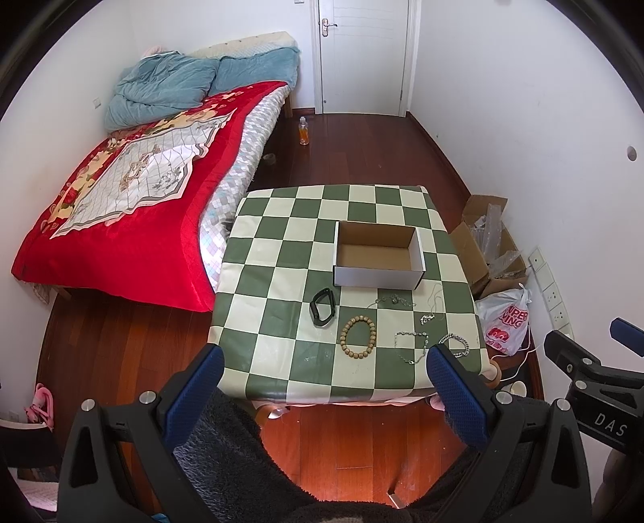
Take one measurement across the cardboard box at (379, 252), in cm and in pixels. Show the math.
Actual span ≈ 14.2 cm
Edge pixels: (378, 288), (381, 223)
Apparent span = √((381 - 378)² + (288 - 223)²) = 65 px
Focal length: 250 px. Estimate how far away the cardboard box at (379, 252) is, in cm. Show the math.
Distance = focal length × actual span / apparent span = 250 × 14.2 / 65 = 54.6 cm
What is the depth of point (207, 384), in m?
0.087
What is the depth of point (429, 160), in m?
1.609
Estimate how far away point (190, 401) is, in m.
0.072
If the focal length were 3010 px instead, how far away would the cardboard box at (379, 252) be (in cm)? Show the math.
Distance = focal length × actual span / apparent span = 3010 × 14.2 / 65 = 657.6 cm
